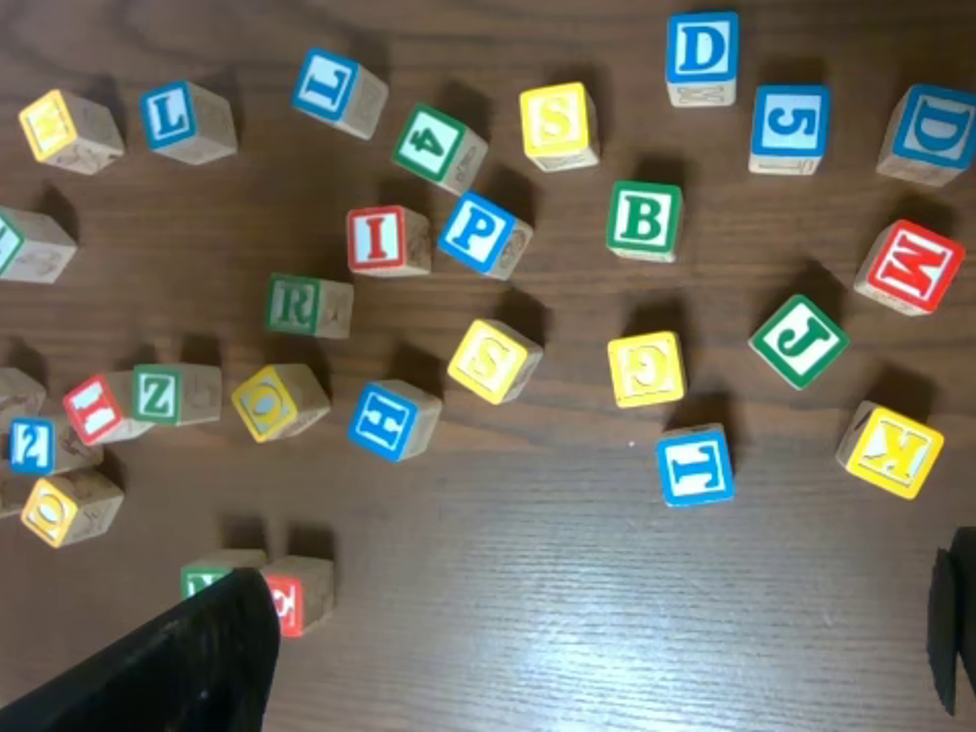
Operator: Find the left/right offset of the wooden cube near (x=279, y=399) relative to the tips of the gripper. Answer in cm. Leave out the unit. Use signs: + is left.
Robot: 15.6
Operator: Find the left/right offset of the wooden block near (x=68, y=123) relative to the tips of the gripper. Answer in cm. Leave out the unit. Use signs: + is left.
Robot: 28.2
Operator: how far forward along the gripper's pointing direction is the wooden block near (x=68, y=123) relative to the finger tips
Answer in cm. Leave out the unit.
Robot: 29.9
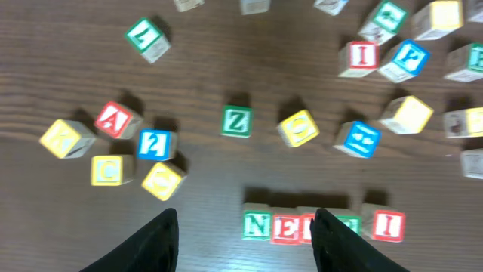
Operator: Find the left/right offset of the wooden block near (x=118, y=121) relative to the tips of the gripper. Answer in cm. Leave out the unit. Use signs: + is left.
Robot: 12.8
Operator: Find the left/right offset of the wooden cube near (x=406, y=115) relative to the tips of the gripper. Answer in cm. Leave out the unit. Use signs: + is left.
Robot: -17.1
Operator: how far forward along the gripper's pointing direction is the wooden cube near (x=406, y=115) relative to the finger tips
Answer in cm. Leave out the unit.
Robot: 16.8
